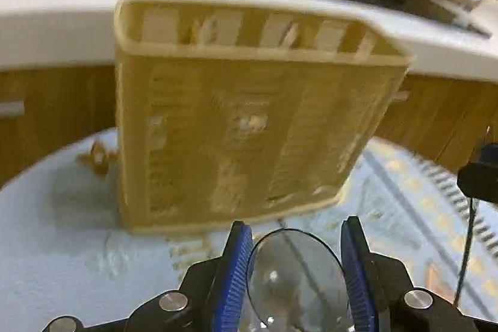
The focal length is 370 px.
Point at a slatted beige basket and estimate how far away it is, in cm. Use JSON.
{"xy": [238, 126], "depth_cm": 20.8}
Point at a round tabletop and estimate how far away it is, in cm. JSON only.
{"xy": [15, 283], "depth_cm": 17.4}
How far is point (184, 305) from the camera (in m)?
0.08
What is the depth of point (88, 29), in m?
0.25
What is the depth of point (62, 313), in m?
0.17
